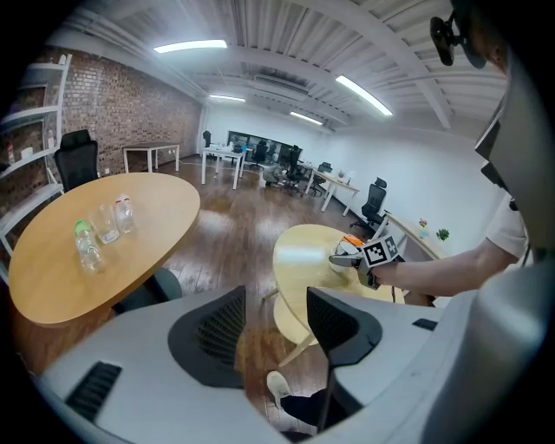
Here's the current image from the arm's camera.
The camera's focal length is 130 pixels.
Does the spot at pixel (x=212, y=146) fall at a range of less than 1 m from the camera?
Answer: no
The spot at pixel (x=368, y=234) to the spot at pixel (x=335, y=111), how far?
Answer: That's roughly 3.99 m.
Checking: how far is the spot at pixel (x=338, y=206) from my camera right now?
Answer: Somewhere near 3.71 m.
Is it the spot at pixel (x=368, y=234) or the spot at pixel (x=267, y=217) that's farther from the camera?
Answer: Farther: the spot at pixel (x=368, y=234)
